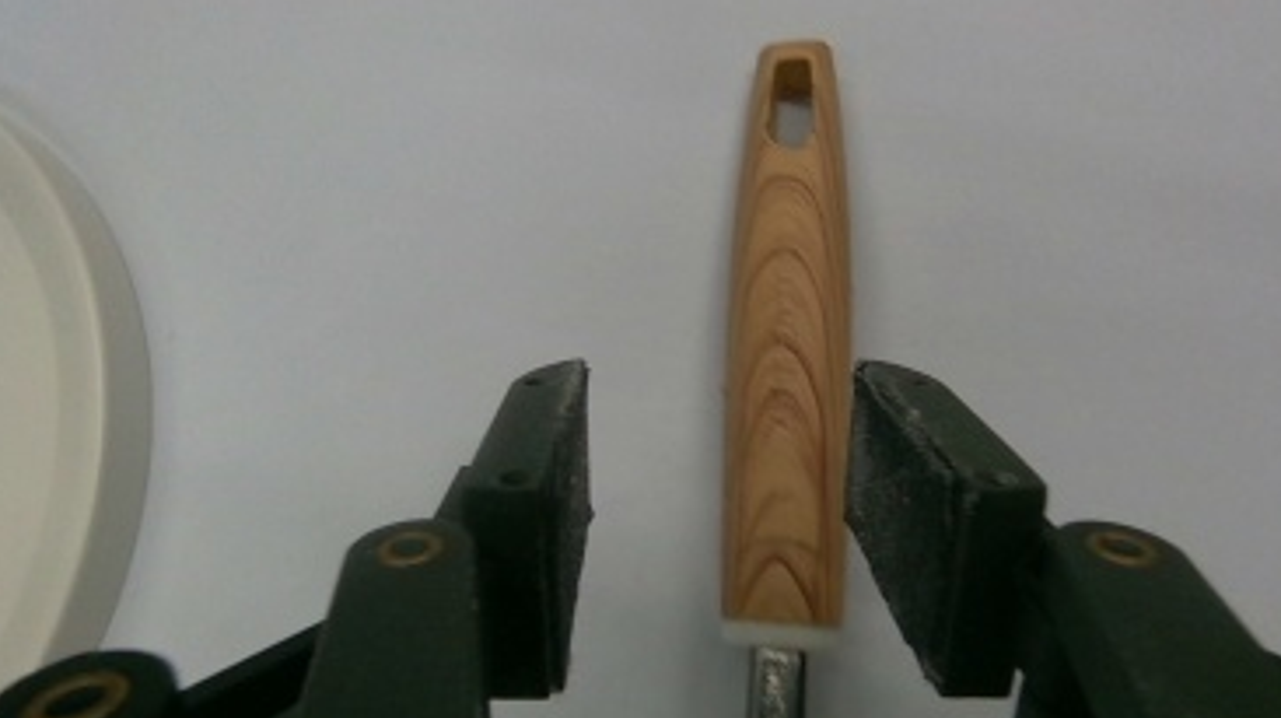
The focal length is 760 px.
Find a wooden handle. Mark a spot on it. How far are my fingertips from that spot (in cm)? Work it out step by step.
Where the fingertips would meet: at (719, 443), depth: about 11.2 cm
Wooden handle: at (792, 278), depth: about 14.4 cm
Ahead = object depth - fingertip depth = 14.4 - 11.2 = 3.2 cm
Right of the fingertips: about 1.6 cm
Down from the fingertips: about -2.9 cm
Straight-line distance = sqrt(ahead^2 + right^2 + down^2) = sqrt(3.2^2 + 1.6^2 + (-2.9)^2) = 4.6 cm
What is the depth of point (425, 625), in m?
0.062
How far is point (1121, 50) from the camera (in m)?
0.162
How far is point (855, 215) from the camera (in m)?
0.161
